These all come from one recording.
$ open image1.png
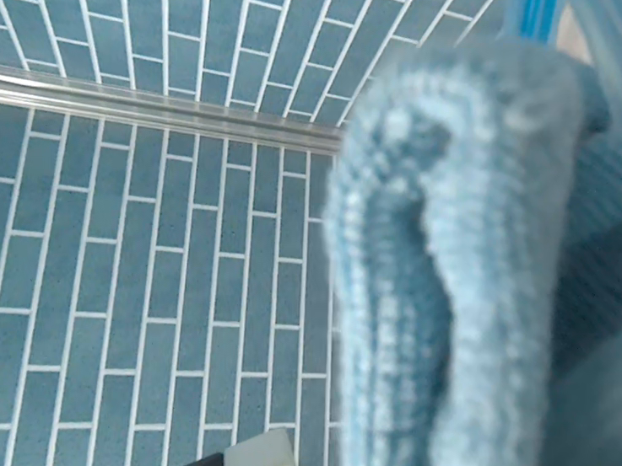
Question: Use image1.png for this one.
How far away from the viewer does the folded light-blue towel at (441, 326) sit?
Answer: 0.065 m.

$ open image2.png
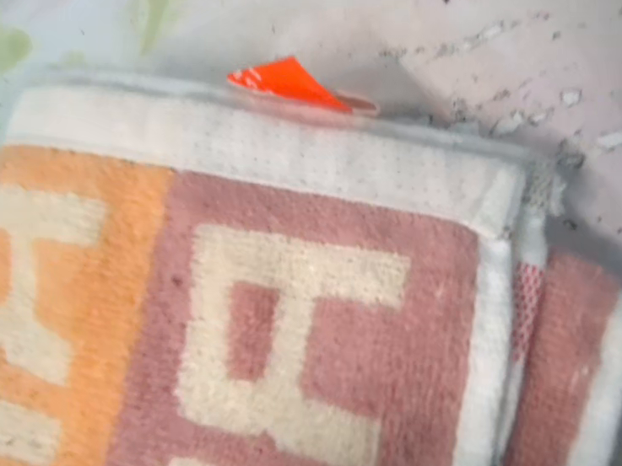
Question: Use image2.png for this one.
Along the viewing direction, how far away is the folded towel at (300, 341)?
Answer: 0.102 m.

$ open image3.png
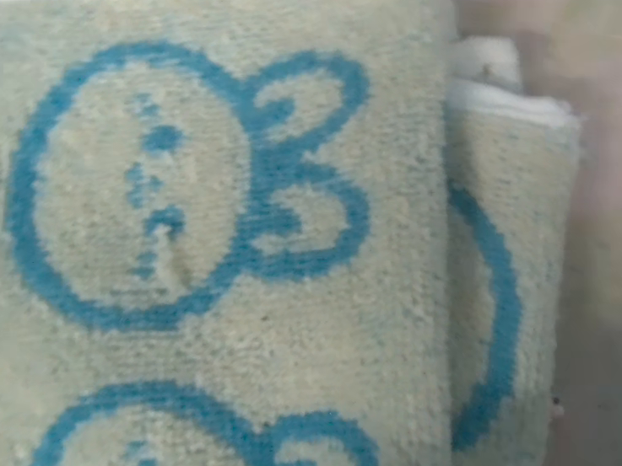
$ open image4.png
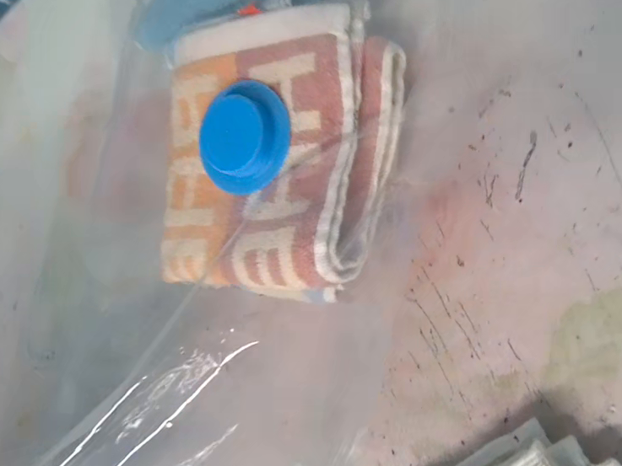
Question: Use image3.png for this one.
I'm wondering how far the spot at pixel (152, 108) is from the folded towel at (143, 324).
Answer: 0.040 m.

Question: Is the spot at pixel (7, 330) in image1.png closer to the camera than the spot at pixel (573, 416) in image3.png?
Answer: No.

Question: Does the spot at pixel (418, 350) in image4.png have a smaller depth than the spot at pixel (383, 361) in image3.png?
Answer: No.

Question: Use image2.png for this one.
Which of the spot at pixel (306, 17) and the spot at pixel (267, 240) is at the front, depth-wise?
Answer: The spot at pixel (267, 240).

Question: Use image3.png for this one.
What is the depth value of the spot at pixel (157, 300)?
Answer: 0.106 m.

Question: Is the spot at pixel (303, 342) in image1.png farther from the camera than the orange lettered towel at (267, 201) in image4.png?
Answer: Yes.

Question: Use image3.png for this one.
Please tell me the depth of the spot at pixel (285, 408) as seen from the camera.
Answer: 0.097 m.

